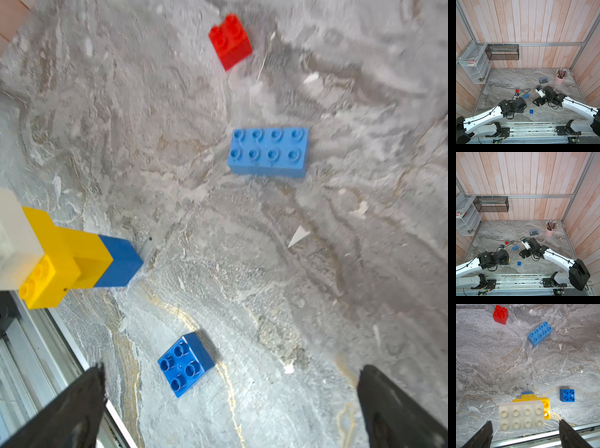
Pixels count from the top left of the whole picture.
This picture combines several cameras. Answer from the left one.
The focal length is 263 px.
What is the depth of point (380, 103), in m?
0.212
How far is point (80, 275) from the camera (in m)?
0.206
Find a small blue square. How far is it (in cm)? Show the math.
Pixel: (185, 364)
Endpoints: (171, 346), (200, 378)
Size in the image = √((200 − 171)² + (378 − 346)²) = 43 px
Real size ≈ 3.3 cm
Distance = focal length × real size / size in the image = 263 × 3.3 / 43 = 20.2 cm
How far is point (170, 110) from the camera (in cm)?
28.8
